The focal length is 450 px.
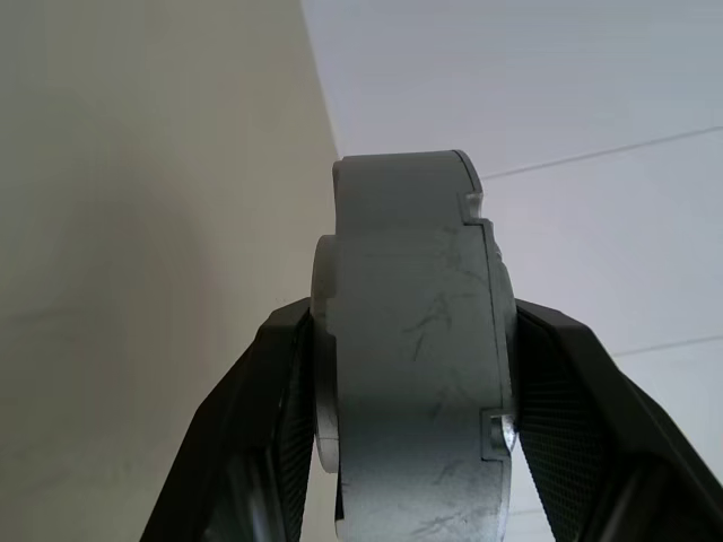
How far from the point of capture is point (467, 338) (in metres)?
0.075

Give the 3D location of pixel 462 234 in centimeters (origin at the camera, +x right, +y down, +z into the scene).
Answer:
(1.9, -0.8, 8.4)

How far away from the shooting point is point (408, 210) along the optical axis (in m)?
0.089

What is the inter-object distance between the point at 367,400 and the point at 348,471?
1.2 cm

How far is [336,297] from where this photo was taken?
0.077 meters

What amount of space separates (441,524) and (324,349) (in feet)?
0.118

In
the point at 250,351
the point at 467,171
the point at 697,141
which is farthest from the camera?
the point at 697,141

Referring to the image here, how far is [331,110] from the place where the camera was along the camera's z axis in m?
0.674

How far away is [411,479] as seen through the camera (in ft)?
0.240

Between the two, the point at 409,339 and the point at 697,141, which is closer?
the point at 409,339

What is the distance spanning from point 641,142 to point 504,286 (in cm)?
63.7

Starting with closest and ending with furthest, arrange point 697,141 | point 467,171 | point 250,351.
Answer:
point 250,351 → point 467,171 → point 697,141

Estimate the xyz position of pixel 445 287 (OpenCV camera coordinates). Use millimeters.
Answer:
(15, 2, 79)

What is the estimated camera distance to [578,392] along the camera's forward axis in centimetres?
6.4

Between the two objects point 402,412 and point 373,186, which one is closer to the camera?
point 402,412

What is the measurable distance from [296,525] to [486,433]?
34mm

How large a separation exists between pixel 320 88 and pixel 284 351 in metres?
0.652

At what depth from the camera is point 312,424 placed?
80 mm

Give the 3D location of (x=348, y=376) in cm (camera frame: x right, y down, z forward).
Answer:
(-0.2, 1.6, 7.3)

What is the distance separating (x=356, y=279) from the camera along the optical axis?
7.9 centimetres

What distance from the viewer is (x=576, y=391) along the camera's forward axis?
0.211 feet

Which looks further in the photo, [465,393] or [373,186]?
[373,186]
